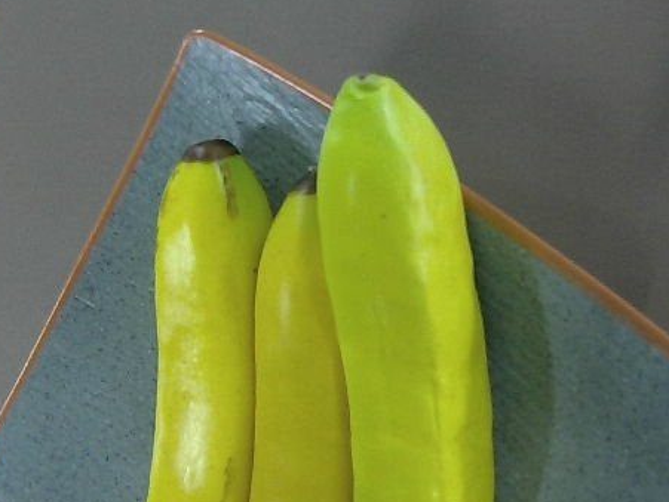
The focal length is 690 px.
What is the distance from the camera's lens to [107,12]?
1.089 ft

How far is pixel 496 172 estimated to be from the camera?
0.24 m

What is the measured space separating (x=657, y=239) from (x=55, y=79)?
0.944 feet

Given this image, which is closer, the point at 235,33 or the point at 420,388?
the point at 420,388

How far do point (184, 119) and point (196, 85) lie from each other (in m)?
0.01

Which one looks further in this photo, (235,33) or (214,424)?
(235,33)

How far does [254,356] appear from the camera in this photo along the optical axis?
212 millimetres

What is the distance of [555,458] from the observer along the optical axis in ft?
0.62

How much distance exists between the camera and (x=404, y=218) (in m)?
0.17

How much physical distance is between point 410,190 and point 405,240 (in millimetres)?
13

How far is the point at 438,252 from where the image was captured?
17.3 centimetres

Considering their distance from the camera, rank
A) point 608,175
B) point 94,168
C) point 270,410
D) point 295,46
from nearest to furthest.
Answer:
point 270,410
point 608,175
point 295,46
point 94,168

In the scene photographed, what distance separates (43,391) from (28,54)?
185 mm

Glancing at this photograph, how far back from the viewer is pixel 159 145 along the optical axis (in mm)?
240

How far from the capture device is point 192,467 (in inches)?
8.12

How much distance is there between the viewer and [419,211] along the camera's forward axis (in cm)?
17.1

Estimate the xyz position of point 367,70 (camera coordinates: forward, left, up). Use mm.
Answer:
(267, -13, 70)

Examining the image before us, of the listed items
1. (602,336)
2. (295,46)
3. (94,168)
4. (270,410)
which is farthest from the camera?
(94,168)

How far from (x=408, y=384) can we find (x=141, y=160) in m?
0.13

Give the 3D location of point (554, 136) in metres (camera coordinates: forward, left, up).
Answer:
(0.234, -0.075, 0.039)

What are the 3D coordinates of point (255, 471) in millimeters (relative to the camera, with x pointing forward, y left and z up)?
(203, 23, -65)

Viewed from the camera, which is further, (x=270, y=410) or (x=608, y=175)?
(x=608, y=175)

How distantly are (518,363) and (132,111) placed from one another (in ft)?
0.72
